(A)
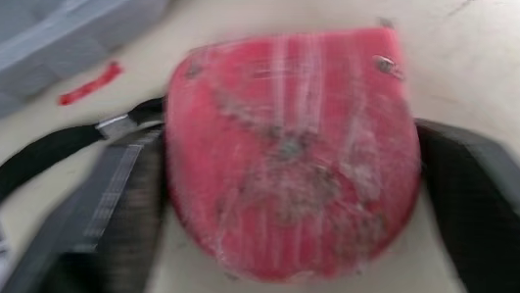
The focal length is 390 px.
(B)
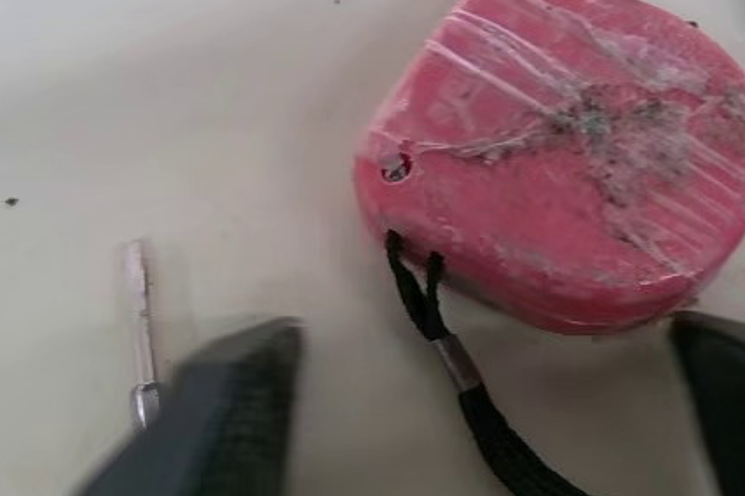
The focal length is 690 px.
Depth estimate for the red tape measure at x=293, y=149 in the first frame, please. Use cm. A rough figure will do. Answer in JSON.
{"result_cm": 8}

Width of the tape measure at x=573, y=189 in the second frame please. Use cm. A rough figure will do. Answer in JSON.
{"result_cm": 6}

